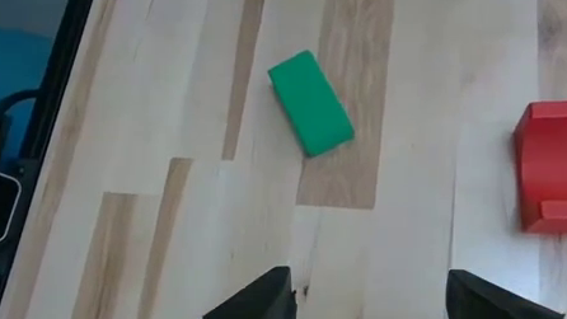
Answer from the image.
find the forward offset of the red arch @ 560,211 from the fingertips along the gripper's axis Roughly 7.9 centimetres.
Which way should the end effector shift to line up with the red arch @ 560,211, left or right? Right, that's it.
